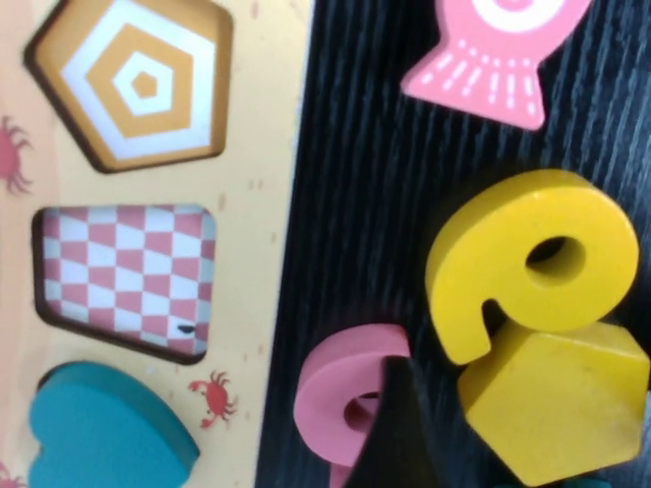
> Tell me how far into the scene pixel (256,384) sits, measured from the camera.
12.5 centimeters
> How much distance separates the camera from pixel (68,327)?
12.4 centimeters
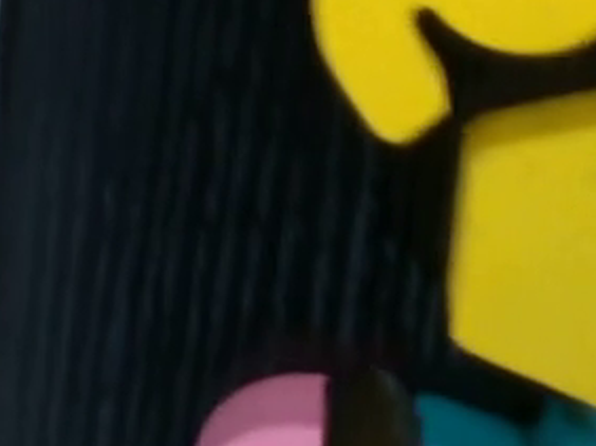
> Tell me how far into the scene pixel (561,24) sits, measured from the camera.
12.3 centimeters
> How much distance separates the camera from pixel (520,244)?
13.2 centimeters
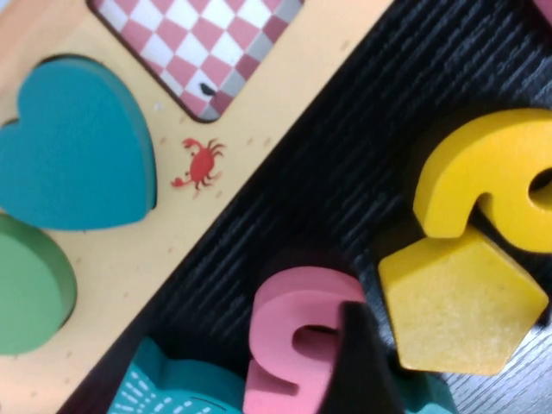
> Tell me how far into the scene pixel (316,211) sits, measured from the camera.
11.8 centimeters
> How much distance separates the camera from pixel (486,394)?
13.3 centimeters
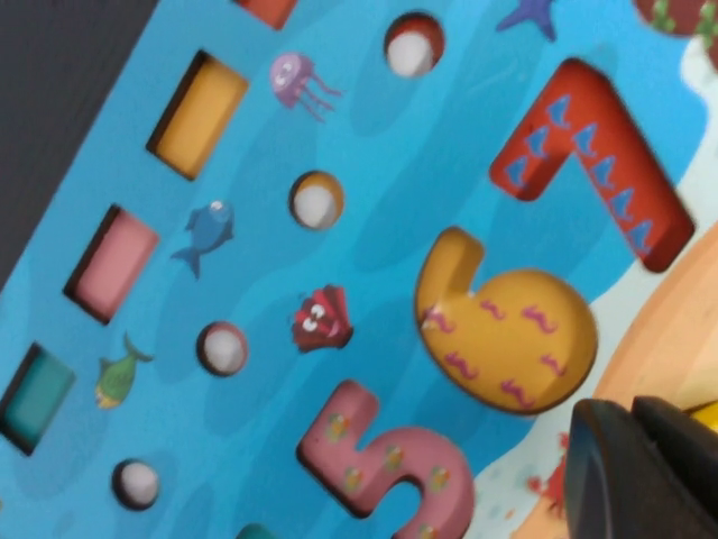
> Tell me how far into the scene pixel (465,264) sits, measured from the camera.
13.5 centimeters
> How much distance separates the camera from pixel (272,143)?
14.2 centimeters
